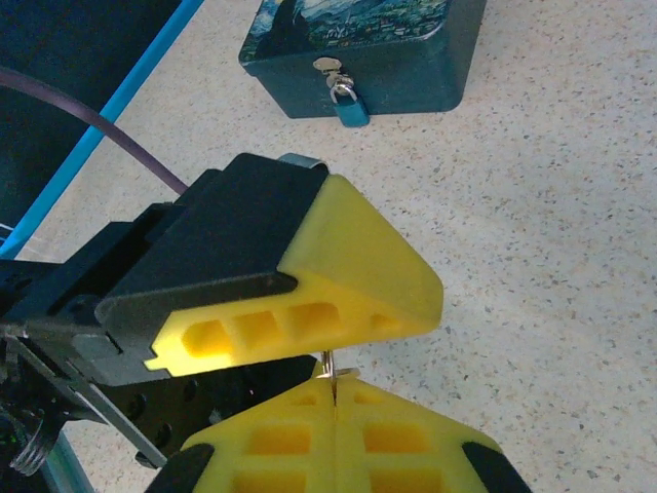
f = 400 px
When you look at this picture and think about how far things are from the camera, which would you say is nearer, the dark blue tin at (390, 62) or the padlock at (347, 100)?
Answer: the dark blue tin
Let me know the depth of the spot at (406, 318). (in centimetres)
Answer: 8.3 centimetres
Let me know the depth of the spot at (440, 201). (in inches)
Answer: 11.2 inches
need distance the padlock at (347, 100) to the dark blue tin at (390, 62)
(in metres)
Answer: 0.054 metres
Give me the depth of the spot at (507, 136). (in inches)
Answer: 11.0 inches
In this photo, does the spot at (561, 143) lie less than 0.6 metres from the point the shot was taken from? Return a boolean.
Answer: true
